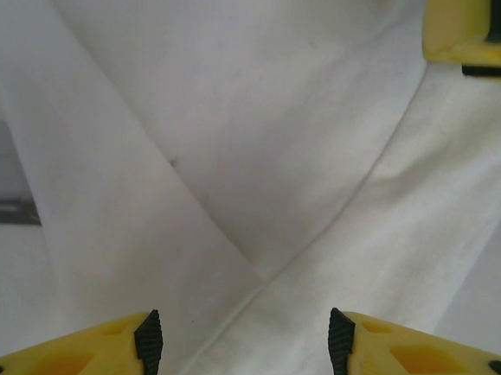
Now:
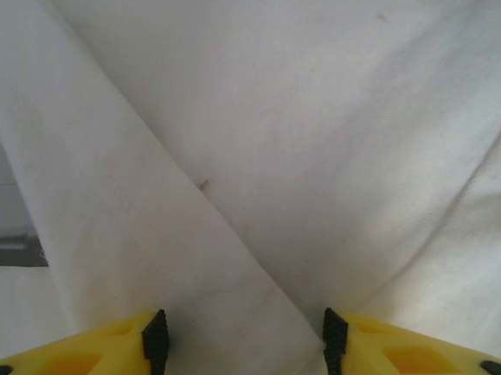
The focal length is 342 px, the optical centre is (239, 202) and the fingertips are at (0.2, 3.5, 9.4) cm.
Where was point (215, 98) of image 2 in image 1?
[185, 92]
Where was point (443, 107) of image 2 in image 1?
[354, 112]
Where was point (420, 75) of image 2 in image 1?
[338, 88]
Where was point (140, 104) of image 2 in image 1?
[125, 92]
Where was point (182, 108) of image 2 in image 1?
[158, 98]
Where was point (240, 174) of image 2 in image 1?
[203, 154]
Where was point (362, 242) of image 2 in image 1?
[295, 209]
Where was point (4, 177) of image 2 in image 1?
[5, 149]
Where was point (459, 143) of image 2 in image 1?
[365, 140]
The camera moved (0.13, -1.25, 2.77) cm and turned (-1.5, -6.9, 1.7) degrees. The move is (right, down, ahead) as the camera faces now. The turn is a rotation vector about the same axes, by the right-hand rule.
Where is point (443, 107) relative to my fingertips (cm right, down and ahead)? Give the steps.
Same point in image 1: (354, 112)
Lens distortion: small
Corrected for the turn = (354, 112) rotated by (1.5, 6.9, -1.7) degrees = (400, 93)
Shift in x = 400 - 443 = -43 px
Pixels from centre = 400 - 239 = 161 px
Depth = (focal length * move right - pixels from centre * move ahead) / shift = (342 * 0.13 - 161 * 2.77) / (-43) = (44.46 - 445.97) / (-43) = -401.51 / (-43) = 9.3 cm
Right of the camera = (x - centre x) * depth / focal length = (443 - 239) * 9.3 / 342 = 5.5 cm
Down from the camera = (y - centre y) * depth / focal length = (107 - 202) * 9.3 / 342 = -2.6 cm
Offset = (right, down, depth) - fingertips = (5.5, -2.6, 9.3) - (0.2, 3.5, 9.4) = (5.3, -6.1, -0.1) cm
Between the fingers? no
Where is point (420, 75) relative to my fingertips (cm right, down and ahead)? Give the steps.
Same point in image 1: (338, 88)
Lens distortion: small
Corrected for the turn = (338, 88) rotated by (1.5, 6.9, -1.7) degrees = (382, 69)
Shift in x = 382 - 420 = -38 px
Pixels from centre = 382 - 239 = 143 px
Depth = (focal length * move right - pixels from centre * move ahead) / shift = (342 * 0.13 - 143 * 2.77) / (-38) = (44.46 - 396.11) / (-38) = -351.65 / (-38) = 9.3 cm
Right of the camera = (x - centre x) * depth / focal length = (420 - 239) * 9.3 / 342 = 4.9 cm
Down from the camera = (y - centre y) * depth / focal length = (75 - 202) * 9.3 / 342 = -3.5 cm
Offset = (right, down, depth) - fingertips = (4.9, -3.5, 9.3) - (0.2, 3.5, 9.4) = (4.7, -7.0, -0.1) cm
Between the fingers? no
